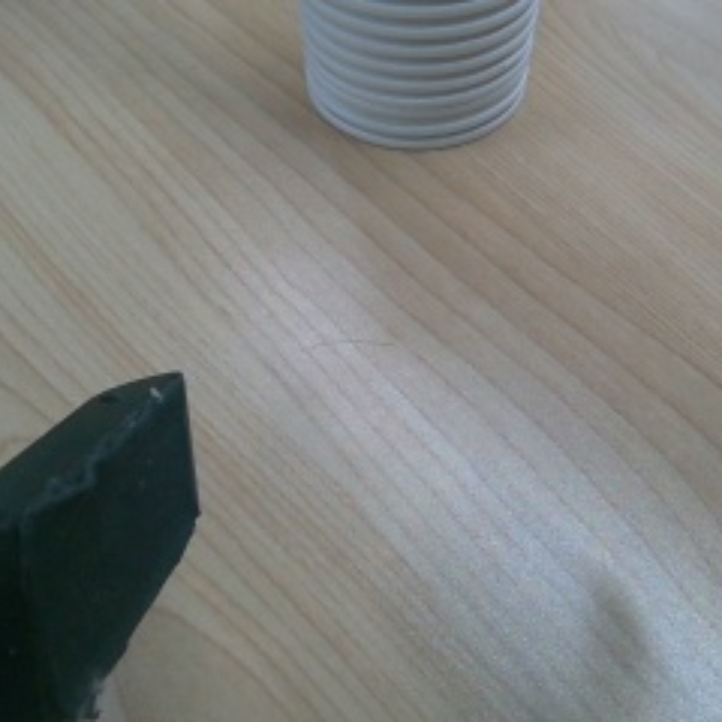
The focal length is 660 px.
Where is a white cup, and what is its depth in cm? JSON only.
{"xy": [413, 61], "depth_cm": 17.7}
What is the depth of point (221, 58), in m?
0.225
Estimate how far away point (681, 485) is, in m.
0.147
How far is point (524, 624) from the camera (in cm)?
13.1
